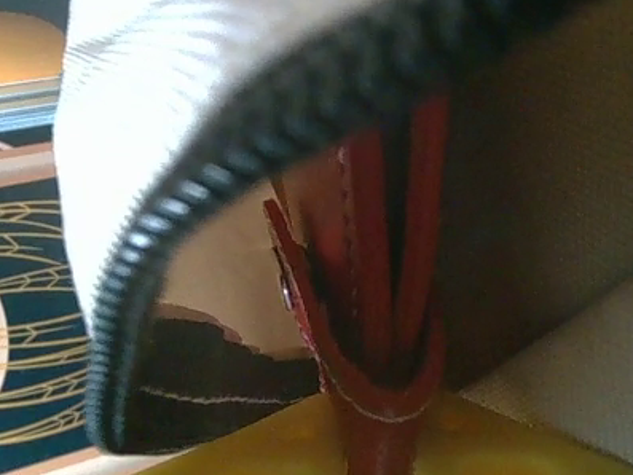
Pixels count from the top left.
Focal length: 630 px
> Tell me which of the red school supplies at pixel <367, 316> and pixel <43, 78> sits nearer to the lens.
The red school supplies at pixel <367, 316>
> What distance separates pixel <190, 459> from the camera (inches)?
2.9 inches
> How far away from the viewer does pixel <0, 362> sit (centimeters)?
71.0 centimeters
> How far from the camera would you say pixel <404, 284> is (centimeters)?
7.8 centimeters
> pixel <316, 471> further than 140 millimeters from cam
Nope
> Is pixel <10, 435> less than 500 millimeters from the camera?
Nope
